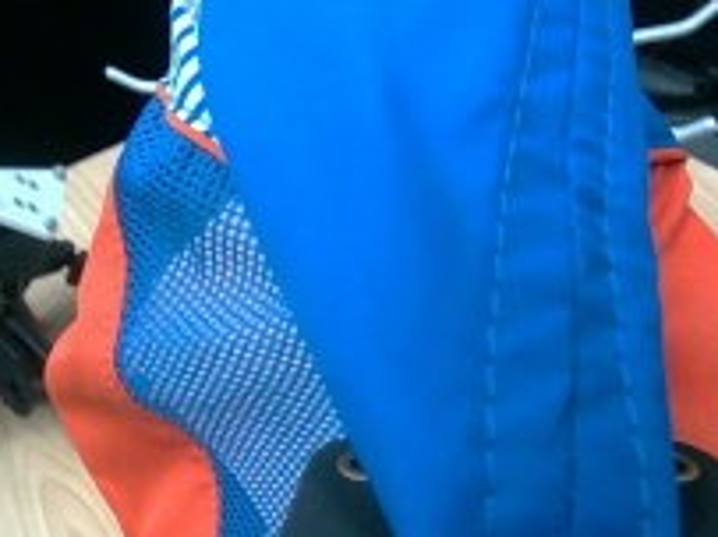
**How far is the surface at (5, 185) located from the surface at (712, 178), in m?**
Around 0.449 meters

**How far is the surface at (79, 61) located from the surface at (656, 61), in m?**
Around 1.302 meters

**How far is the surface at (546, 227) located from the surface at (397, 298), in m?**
Around 0.015 meters

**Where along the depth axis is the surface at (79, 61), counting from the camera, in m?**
Around 1.539 meters

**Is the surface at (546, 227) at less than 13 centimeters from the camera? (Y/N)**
Y

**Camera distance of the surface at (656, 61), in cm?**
Around 185.0 centimeters

